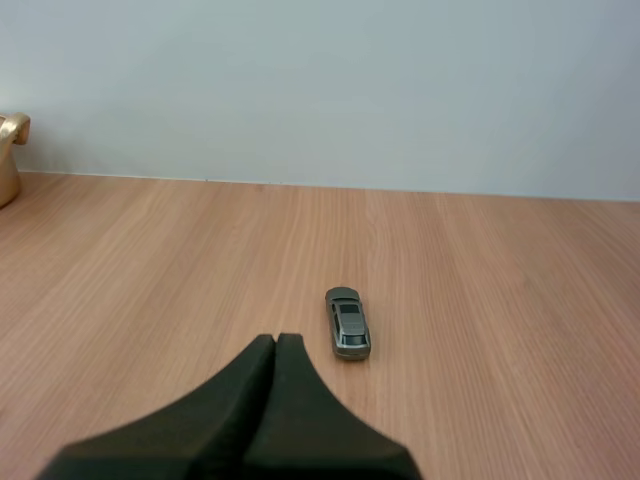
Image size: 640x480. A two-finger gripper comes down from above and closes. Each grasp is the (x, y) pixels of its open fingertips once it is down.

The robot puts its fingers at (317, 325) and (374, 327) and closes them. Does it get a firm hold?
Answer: Yes

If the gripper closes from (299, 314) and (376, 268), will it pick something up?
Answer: No

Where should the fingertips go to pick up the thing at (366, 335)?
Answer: [[314, 327], [375, 322]]

